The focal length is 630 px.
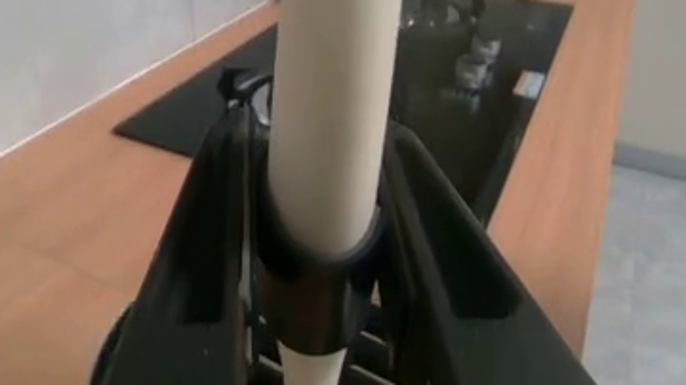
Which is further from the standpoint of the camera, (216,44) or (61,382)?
(216,44)

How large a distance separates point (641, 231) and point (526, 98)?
1253 mm

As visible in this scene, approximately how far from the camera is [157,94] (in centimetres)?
80.1

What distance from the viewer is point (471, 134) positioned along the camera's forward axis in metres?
0.766

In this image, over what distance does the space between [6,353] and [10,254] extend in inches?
4.62

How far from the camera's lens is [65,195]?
0.598 meters

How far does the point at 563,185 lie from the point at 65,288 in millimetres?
512

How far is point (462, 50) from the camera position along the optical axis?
91.9 cm

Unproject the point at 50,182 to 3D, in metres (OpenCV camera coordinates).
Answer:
(-0.306, -0.011, 0.614)

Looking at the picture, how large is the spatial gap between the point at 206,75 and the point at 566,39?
1.871 ft

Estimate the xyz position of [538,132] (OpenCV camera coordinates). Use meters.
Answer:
(0.233, -0.073, 0.771)

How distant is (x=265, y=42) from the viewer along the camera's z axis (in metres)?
0.957

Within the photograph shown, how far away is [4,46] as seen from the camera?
644 millimetres

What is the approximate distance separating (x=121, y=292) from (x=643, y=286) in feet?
5.185

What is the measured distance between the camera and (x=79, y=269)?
1.675 feet

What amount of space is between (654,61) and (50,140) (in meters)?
1.805

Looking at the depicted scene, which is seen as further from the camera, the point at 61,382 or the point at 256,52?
the point at 256,52

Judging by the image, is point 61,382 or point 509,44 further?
point 509,44

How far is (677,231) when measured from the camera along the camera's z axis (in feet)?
6.282

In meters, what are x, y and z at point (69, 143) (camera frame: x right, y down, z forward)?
(-0.318, -0.056, 0.685)

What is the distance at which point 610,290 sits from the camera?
5.588 ft
